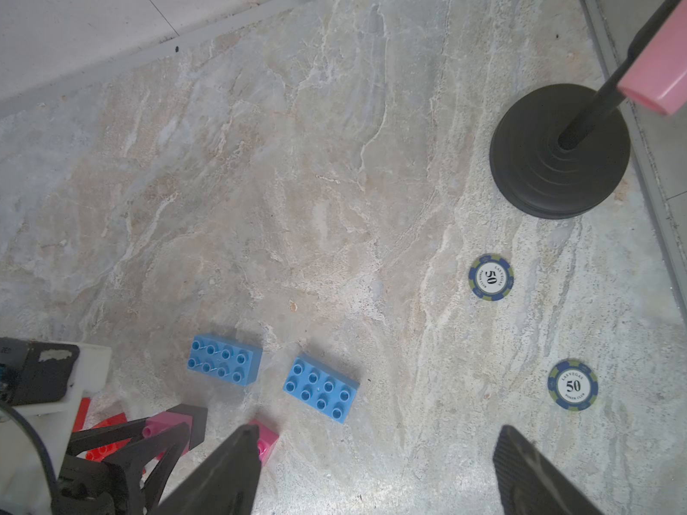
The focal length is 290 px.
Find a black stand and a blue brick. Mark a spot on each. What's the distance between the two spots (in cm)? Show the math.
Black stand: pixel (559, 147), depth ≈ 25.3 cm
Blue brick: pixel (316, 385), depth ≈ 26.5 cm
Offset in the image plane ≈ 29.3 cm
Depth offset = 26.5 - 25.3 = 1.2 cm
Total distance = sqrt(offset in the image plane^2 + depth offset^2) = sqrt(29.3^2 + 1.2^2) = 29.3 cm
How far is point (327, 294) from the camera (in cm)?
29.1
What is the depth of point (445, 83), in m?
0.29
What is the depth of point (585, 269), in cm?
26.3
